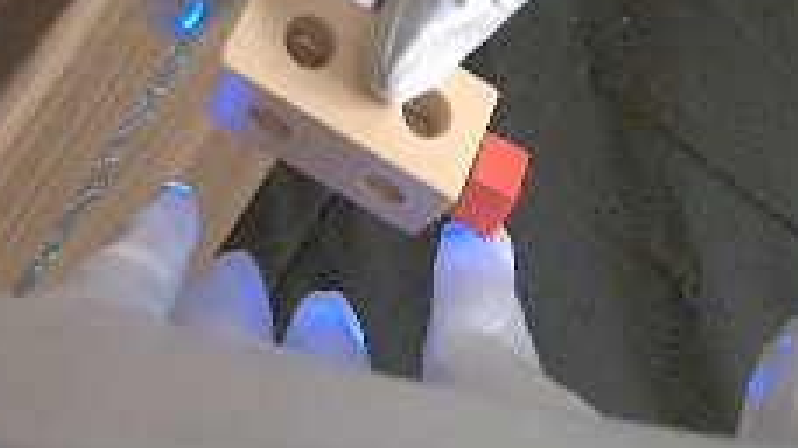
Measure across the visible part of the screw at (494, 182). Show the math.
Actual size ≈ 2.1 cm
Opposite edges: (475, 228), (512, 144)
Apparent size = √((512 − 475)² + (228 − 144)²) = 92 px
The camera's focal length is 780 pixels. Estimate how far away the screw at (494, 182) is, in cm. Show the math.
Depth = focal length × actual size ÷ apparent size = 780 × 2.1 ÷ 92 = 17.8 cm
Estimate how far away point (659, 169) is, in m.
0.65
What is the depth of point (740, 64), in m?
0.67
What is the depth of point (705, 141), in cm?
65.6
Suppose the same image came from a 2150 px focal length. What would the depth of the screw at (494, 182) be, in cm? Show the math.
Depth = focal length × actual size ÷ apparent size = 2150 × 2.1 ÷ 92 = 49.1 cm
